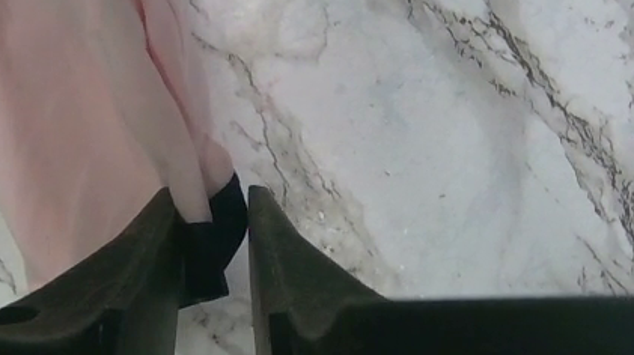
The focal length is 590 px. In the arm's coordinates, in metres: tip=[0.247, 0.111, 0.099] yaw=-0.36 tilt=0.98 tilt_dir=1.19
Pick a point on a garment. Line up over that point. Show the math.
Garment: pixel (85, 83)
Spot straight below the gripper: (213, 201)
Offset right in the picture ≈ -0.051 m
Offset up in the picture ≈ 0.045 m
Picture right, in the arm's axes = (cos(yaw), sin(yaw)) = (cos(-0.36), sin(-0.36)) = (0.936, -0.352)
Picture up, in the arm's axes = (-sin(yaw), cos(yaw)) = (0.352, 0.936)
Move = offset right * picture right + offset up * picture up = -0.051 * (0.936, -0.352) + 0.045 * (0.352, 0.936) = (-0.032, 0.060) m
Goal = tip + move = (0.247, 0.111) + (-0.032, 0.060) = (0.215, 0.171) m
Length of the move = sqrt((-0.032)^2 + 0.060^2) = 0.068 m
Already lined up (within 0.02 m)? 0.068 >= 0.02, so no
